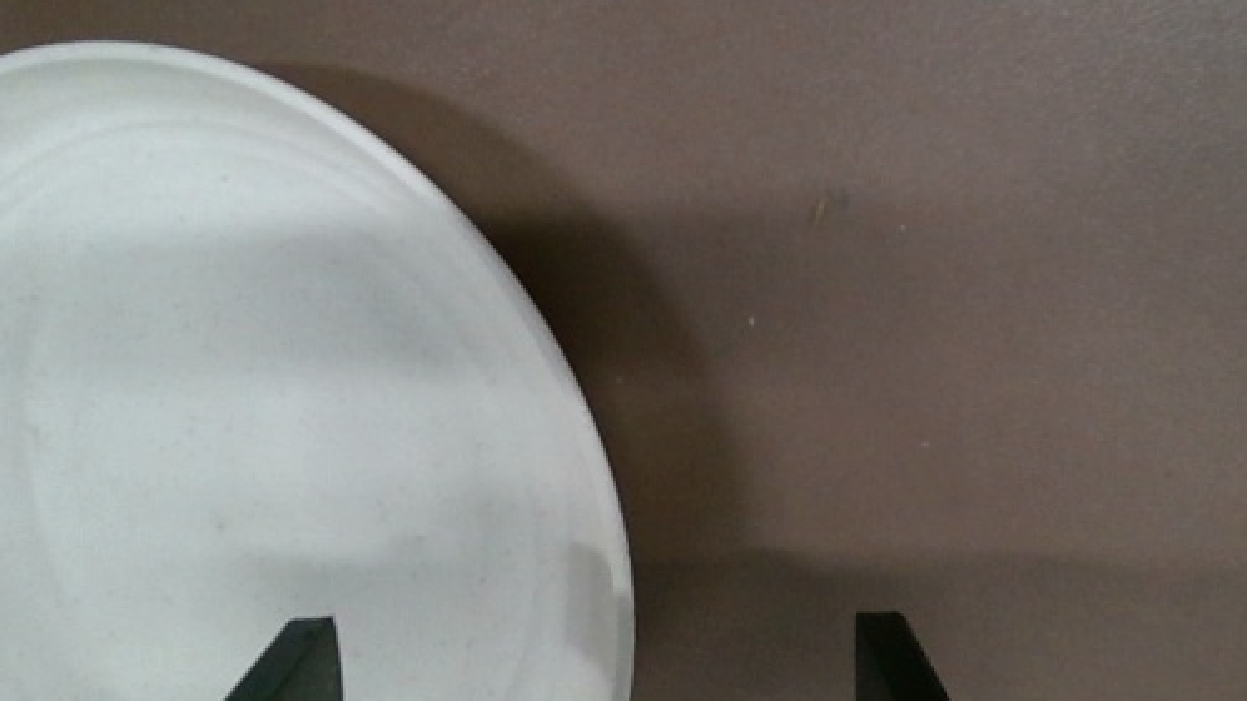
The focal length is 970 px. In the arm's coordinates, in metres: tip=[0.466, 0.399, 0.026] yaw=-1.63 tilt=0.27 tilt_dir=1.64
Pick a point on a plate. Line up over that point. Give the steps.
Plate: pixel (201, 379)
Where the gripper would land: (607, 627)
Offset right in the picture ~ -0.095 m
Offset up in the picture ~ 0.035 m
Picture right, in the arm's axes = (cos(yaw), sin(yaw)) = (cos(-1.63), sin(-1.63)) = (-0.059, -0.998)
Picture up, in the arm's axes = (-sin(yaw), cos(yaw)) = (0.998, -0.059)
Move = offset right * picture right + offset up * picture up = -0.095 * (-0.059, -0.998) + 0.035 * (0.998, -0.059) = (0.041, 0.093) m
Goal = tip + move = (0.466, 0.399) + (0.041, 0.093) = (0.507, 0.492) m
Length of the move = sqrt(0.041**2 + 0.093**2) = 0.102 m
Lined up before the move (within 0.02 m)? 0.102 >= 0.02, so no
